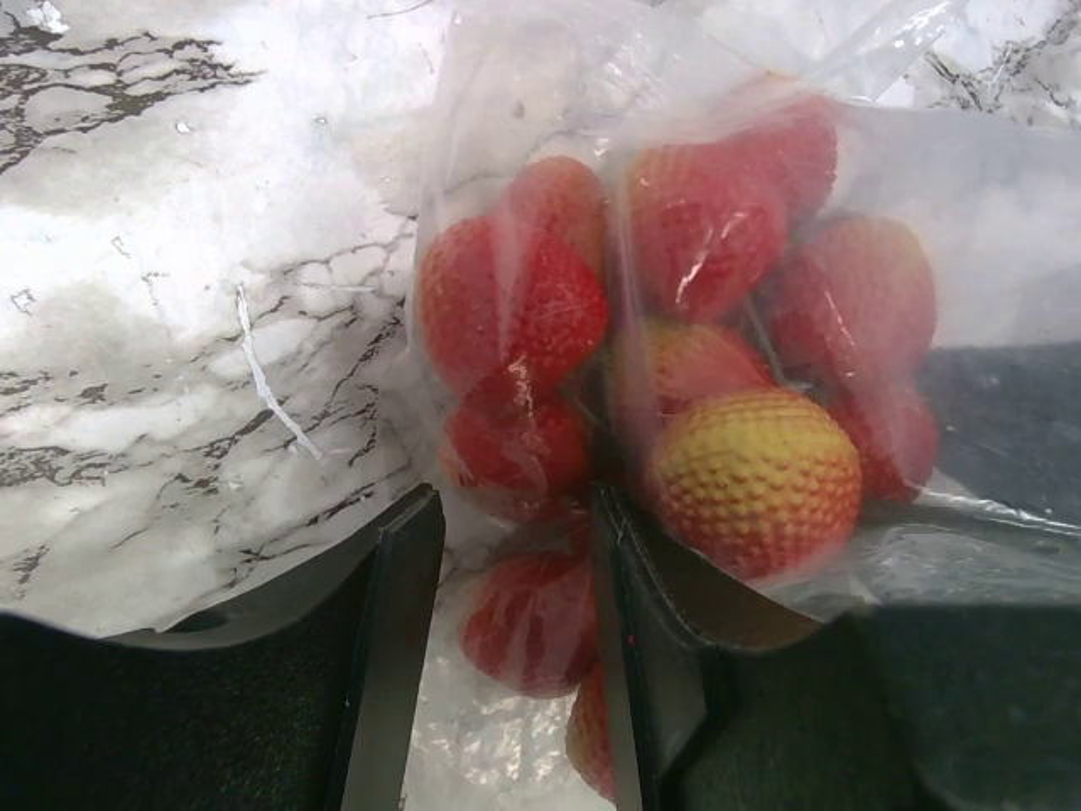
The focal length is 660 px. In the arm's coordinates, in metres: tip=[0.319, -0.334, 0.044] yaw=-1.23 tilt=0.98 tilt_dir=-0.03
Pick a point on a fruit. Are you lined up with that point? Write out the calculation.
Fruit: pixel (752, 473)
Spot straight below the gripper: (514, 496)
Offset right in the image ≈ 0.027 m
Offset up in the image ≈ 0.006 m
Image right, in the arm's axes = (cos(yaw), sin(yaw)) = (cos(-1.23), sin(-1.23)) = (0.334, -0.942)
Image up, in the arm's axes = (-sin(yaw), cos(yaw)) = (0.942, 0.334)
Move = offset right · image right + offset up · image up = 0.027 · (0.334, -0.942) + 0.006 · (0.942, 0.334) = (0.015, -0.023) m
Goal = tip + move = (0.319, -0.334) + (0.015, -0.023) = (0.334, -0.357) m
Distance to move = √(0.015² + (-0.023)²) = 0.027 m
Lined up (within 0.02 m)? 0.027 ≥ 0.02, so no
